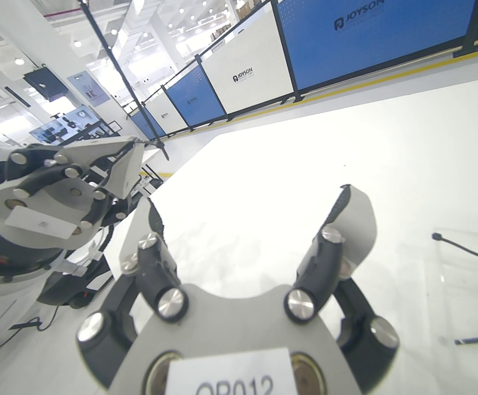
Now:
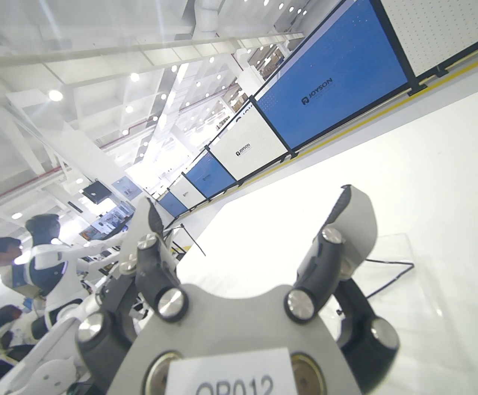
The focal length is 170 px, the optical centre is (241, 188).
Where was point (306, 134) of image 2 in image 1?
[321, 75]
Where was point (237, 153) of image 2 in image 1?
[235, 78]
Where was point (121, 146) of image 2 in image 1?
[78, 24]
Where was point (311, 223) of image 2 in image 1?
[365, 182]
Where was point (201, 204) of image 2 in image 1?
[181, 131]
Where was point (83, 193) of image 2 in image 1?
[28, 82]
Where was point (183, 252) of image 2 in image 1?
[158, 178]
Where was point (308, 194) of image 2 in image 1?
[356, 141]
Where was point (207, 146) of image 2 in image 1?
[199, 57]
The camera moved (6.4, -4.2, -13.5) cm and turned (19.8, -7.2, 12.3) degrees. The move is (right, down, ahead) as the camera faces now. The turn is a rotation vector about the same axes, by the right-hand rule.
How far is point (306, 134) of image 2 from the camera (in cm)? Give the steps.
Match in image 1: (321, 75)
Lens distortion: small
With the camera's turn undone = (321, 75) rotated by (-19.8, 7.2, -12.3) degrees = (315, 128)
Disparity in x = 315 - 306 = 9 px, too small to triangulate
Depth ≈ 236.6 cm
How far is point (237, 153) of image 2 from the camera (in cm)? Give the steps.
Match in image 1: (235, 78)
Lens distortion: small
With the camera's turn undone = (235, 78) rotated by (-19.8, 7.2, -12.3) degrees = (241, 149)
Disparity in x = 241 - 237 = 4 px, too small to triangulate
Depth ≈ 307.3 cm
